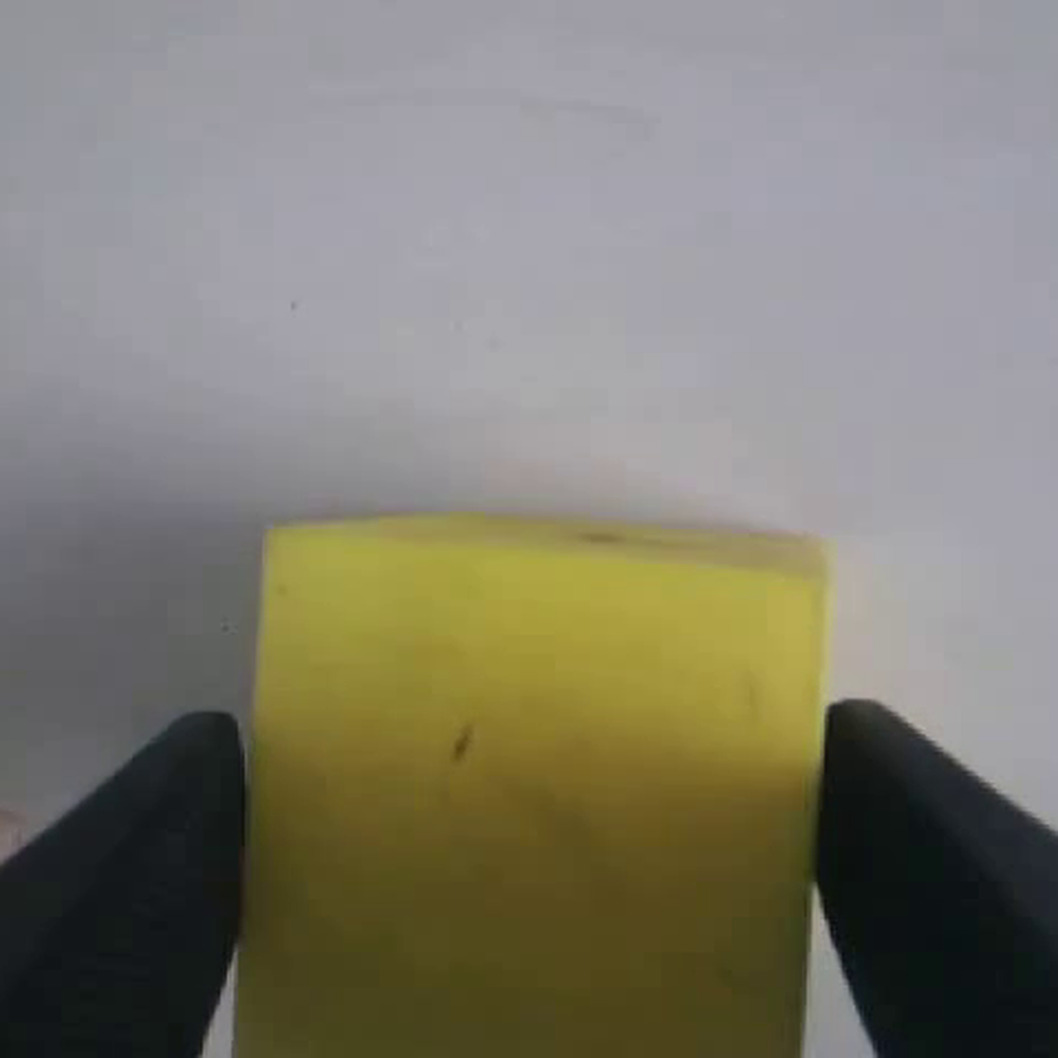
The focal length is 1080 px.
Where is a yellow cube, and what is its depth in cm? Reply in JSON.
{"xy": [536, 739], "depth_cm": 10.5}
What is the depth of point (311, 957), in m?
0.110
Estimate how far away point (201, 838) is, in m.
0.104
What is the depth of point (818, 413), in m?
0.158
